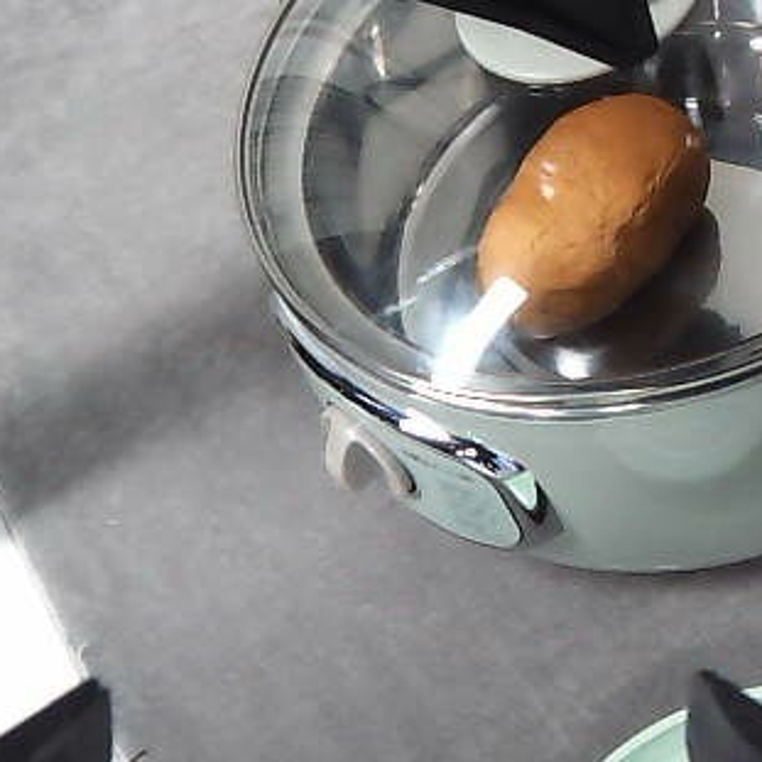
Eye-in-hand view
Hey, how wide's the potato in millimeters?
78

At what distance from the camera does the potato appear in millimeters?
359

